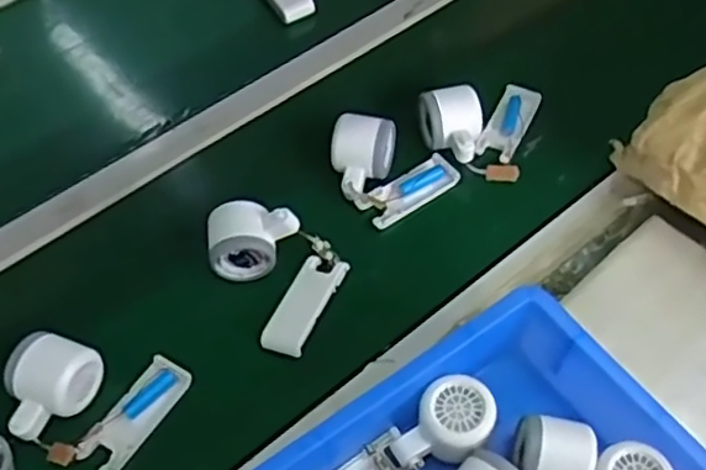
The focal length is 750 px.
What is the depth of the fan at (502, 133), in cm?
77.7
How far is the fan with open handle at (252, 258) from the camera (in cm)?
67.4
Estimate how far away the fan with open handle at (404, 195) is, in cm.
74.1
